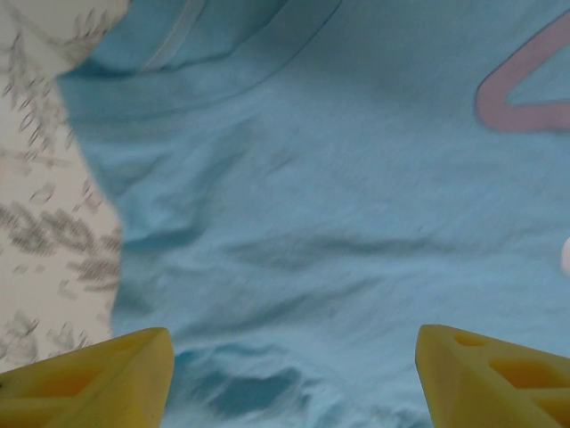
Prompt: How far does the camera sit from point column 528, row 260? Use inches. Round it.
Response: 7 in.

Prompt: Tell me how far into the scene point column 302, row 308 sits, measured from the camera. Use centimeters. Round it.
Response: The camera is 18 cm from point column 302, row 308.

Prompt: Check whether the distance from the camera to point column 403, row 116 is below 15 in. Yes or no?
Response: Yes.

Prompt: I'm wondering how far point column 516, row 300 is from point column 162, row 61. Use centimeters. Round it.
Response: About 21 cm, straight-line.

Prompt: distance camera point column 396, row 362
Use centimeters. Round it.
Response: 20 cm.

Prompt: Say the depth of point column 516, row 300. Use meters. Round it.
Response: Depth: 0.19 m.

